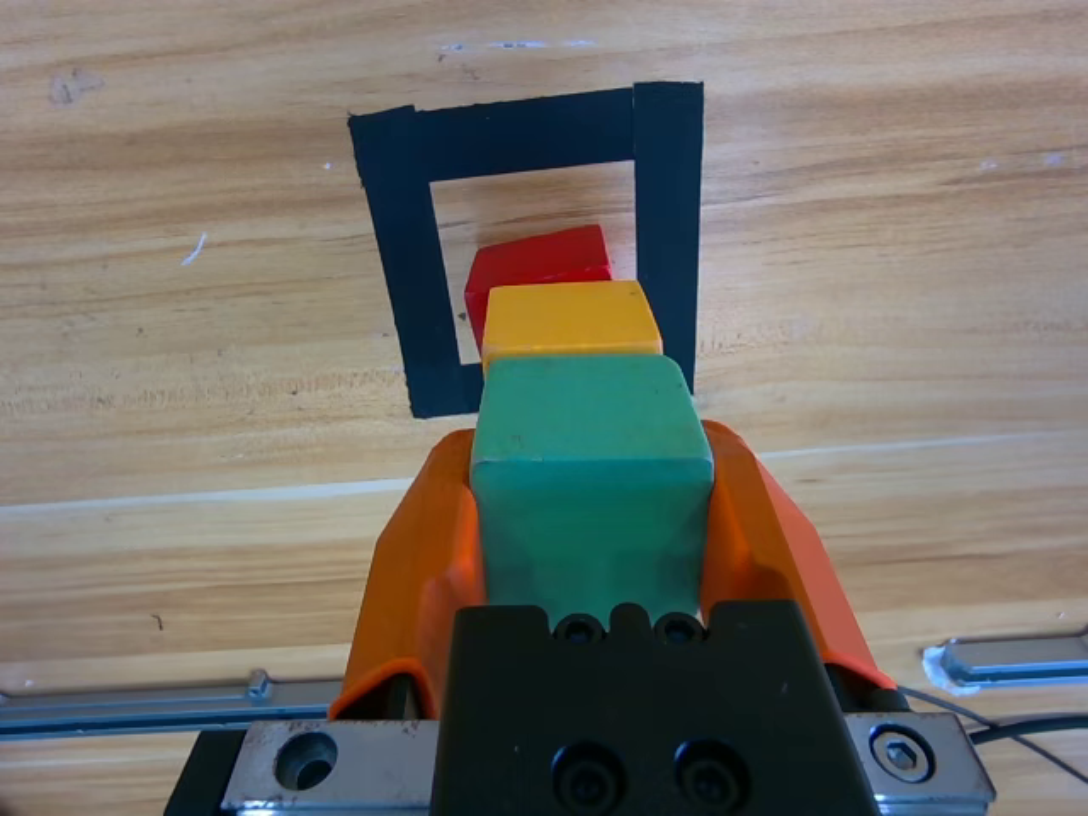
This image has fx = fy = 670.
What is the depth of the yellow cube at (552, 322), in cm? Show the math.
Real size: about 3.8 cm
Endpoints: (486, 330), (651, 311)
Size in the image = sqrt((651 - 486)^2 + (330 - 311)^2) = 166 px
Distance from the camera = focal length * real size / size in the image = 670 * 3.8 / 166 = 15.3 cm
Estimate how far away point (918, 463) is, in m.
0.26
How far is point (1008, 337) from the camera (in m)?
0.23
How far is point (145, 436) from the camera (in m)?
0.25
